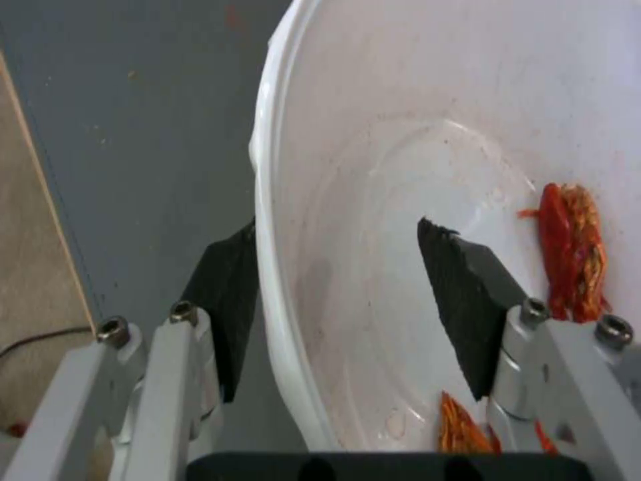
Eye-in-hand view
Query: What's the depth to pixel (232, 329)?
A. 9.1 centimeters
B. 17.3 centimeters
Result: A
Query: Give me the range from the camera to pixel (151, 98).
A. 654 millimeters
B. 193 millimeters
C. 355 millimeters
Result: B
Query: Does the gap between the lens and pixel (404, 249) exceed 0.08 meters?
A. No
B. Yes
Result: B
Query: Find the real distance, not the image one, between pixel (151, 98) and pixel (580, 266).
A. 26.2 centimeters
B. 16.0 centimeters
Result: A
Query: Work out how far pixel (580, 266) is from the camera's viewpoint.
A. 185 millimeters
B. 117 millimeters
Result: A
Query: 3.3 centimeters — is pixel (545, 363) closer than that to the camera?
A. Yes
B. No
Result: B
